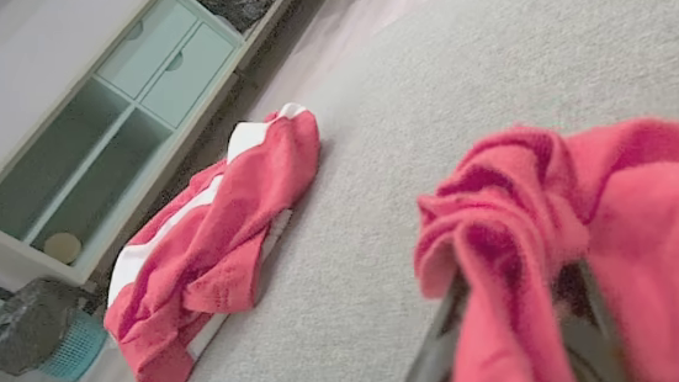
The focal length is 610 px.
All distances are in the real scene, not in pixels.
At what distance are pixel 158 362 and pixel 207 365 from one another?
0.03 m

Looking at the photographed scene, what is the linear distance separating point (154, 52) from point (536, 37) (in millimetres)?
2158

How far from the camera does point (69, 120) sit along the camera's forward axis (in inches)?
87.83

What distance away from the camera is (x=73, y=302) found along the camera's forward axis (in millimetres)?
2061

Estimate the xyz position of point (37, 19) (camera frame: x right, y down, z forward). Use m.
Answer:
(-0.998, -0.589, 2.420)

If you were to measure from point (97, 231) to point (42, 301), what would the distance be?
0.32 m

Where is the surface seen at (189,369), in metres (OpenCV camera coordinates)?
(-0.085, 0.105, 0.397)

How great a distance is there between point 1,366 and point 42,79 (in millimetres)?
966

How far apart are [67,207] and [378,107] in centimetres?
199.6

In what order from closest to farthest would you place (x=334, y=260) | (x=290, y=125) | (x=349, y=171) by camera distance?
(x=334, y=260)
(x=349, y=171)
(x=290, y=125)

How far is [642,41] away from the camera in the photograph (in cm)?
21.4

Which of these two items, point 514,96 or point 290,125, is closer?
point 514,96

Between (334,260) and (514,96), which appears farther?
(334,260)

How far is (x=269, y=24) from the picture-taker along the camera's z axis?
8.475 ft

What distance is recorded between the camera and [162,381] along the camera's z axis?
1.288ft

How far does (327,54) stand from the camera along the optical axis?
2.17 m

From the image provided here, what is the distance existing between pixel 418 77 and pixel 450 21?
0.06 meters

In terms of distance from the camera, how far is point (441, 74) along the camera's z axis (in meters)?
0.35

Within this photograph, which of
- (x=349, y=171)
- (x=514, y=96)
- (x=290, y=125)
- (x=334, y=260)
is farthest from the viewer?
(x=290, y=125)

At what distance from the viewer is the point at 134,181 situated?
2.31 metres

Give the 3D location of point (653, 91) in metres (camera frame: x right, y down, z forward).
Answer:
(0.107, -0.035, 0.194)

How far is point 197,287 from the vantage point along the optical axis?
1.224 ft
